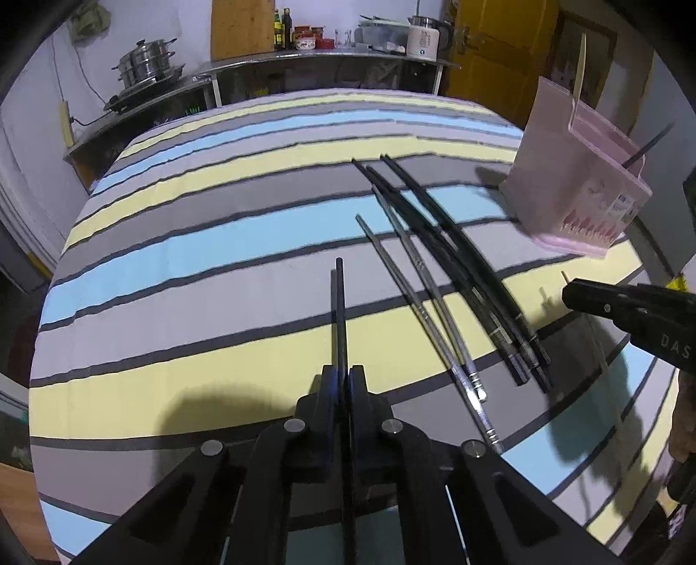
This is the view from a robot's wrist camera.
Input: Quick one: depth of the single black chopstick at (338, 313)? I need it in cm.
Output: The depth is 14.9 centimetres.
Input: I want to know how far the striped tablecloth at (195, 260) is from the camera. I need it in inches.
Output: 6.6 inches or so.
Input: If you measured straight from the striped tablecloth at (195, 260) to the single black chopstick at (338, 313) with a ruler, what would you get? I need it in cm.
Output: Roughly 11.1 centimetres.
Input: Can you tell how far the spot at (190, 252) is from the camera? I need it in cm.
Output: Looks like 17.2 centimetres.
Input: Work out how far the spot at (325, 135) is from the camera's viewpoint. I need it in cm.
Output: It's about 26.5 centimetres away.
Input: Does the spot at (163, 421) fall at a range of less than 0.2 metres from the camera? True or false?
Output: true
